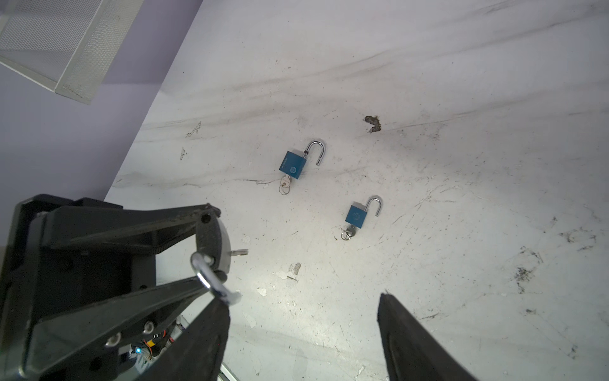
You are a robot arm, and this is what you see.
How far ahead along the tool axis is the small padlock at (292,164) from the TCP? Answer in a sentence. Ignoring sideways offset, the small padlock at (292,164) is ahead of the fingertips along the tool axis by 0.271m.
how much do we shift the wrist sideways to center the fingers on the small padlock at (292,164)
Answer in a sentence. The side offset from the fingertips to the small padlock at (292,164) works out to 0.010m to the left.
